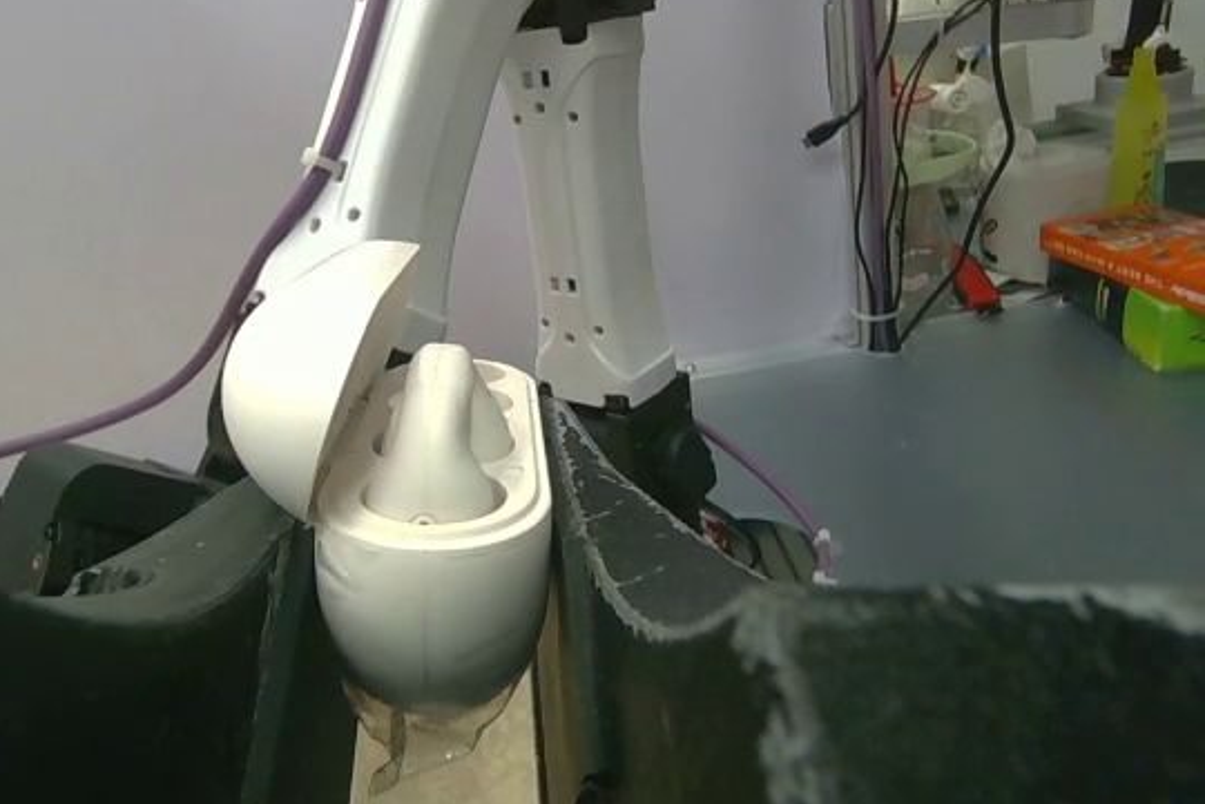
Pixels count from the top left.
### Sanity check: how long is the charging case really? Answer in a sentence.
In real life, the charging case is about 5.2 cm long.

